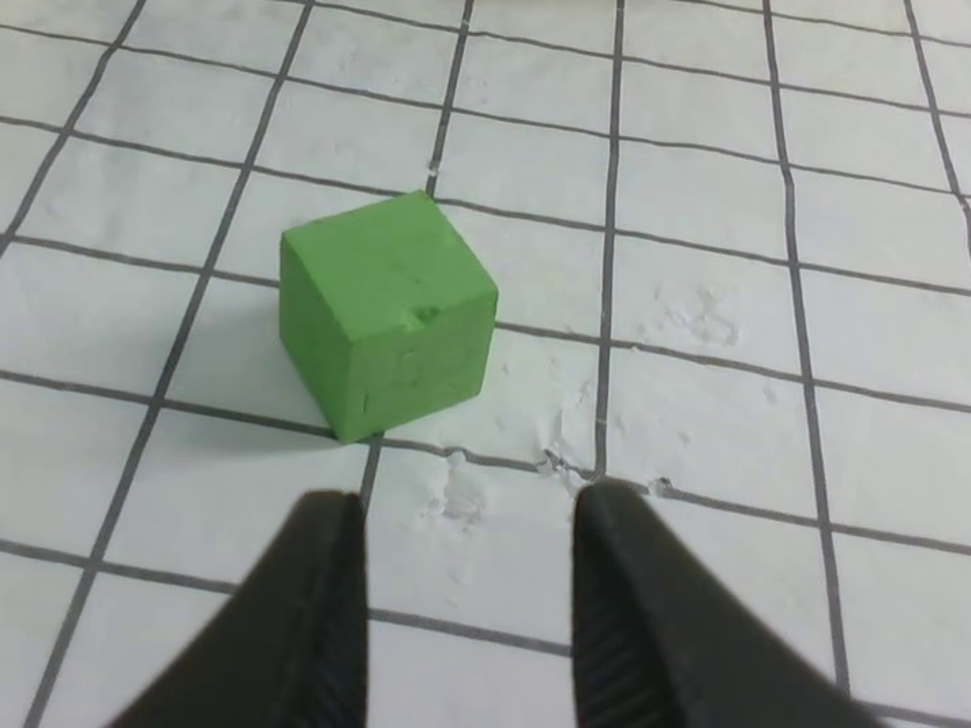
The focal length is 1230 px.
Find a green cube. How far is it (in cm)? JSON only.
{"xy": [387, 286], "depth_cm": 24.9}
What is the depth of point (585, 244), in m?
0.314
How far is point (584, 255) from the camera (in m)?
0.312
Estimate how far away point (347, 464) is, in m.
0.262
